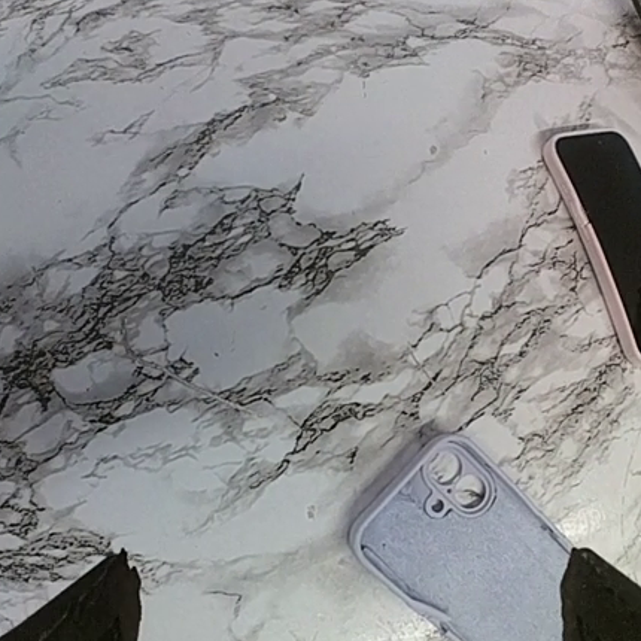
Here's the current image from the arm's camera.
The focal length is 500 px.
A person stands in front of the camera, facing it. Which of their hands, left or right, is farther from the phone case at 452,534? right
Would the black phone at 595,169 be left of centre in a horizontally flipped copy of this image? yes
